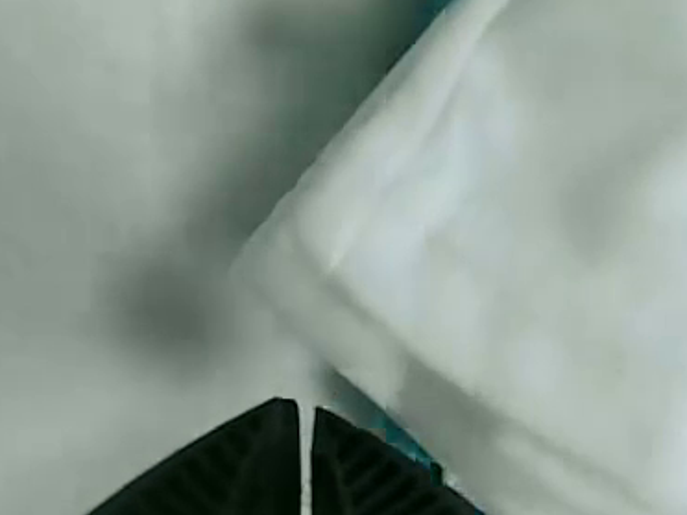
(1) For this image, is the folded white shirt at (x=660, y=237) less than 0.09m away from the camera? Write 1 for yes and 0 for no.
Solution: 0
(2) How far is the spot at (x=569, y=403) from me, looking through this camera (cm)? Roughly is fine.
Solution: The spot at (x=569, y=403) sits about 16cm away.
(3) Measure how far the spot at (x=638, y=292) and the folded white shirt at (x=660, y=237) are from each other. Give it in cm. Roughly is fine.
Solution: My estimate is 1cm.
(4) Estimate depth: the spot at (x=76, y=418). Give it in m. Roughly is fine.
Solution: 0.14m from the camera.
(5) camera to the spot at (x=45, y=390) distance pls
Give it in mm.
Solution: Maybe 135mm.
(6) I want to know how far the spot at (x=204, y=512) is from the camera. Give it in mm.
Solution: The camera is 103mm from the spot at (x=204, y=512).
